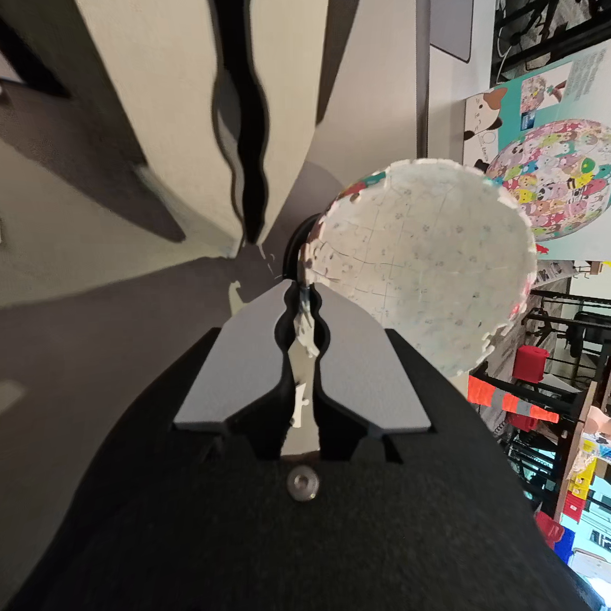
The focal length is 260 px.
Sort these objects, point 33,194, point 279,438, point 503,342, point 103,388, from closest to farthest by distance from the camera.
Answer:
point 33,194
point 103,388
point 279,438
point 503,342

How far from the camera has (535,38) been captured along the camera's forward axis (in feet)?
6.26

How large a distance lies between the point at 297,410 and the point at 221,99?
220 mm

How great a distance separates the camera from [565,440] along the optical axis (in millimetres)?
1934

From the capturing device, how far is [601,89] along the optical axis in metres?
0.23

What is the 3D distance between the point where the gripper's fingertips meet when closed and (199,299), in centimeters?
6.6

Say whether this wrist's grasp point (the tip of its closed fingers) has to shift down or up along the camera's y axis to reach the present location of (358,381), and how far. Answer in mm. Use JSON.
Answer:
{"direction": "down", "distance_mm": 32}

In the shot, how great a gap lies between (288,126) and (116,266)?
10.6 cm

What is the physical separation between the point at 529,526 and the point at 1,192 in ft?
0.63

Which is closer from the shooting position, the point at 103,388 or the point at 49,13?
the point at 49,13

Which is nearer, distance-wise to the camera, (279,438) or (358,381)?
(358,381)

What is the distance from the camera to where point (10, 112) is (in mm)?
100

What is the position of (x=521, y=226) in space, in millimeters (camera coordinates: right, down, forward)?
(113, -41, 134)

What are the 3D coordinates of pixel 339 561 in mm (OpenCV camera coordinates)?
(5, 40, 40)

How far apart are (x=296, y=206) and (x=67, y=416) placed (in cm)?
17.9

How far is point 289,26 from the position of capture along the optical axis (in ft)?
0.23

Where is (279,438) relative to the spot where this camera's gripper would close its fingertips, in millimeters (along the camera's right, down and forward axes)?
(-21, 118, 65)

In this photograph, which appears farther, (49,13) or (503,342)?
(503,342)

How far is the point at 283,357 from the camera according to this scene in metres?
0.08

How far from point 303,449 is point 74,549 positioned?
0.22 meters

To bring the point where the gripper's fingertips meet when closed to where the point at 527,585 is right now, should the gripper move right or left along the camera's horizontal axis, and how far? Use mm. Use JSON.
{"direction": "right", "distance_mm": 34}

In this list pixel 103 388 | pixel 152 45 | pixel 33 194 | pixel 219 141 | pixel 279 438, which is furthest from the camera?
pixel 279 438

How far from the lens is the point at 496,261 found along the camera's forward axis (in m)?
0.16

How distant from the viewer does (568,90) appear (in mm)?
245

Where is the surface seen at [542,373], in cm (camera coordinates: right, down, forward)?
(305.7, 87.2, 330.7)

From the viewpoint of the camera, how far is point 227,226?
0.10m
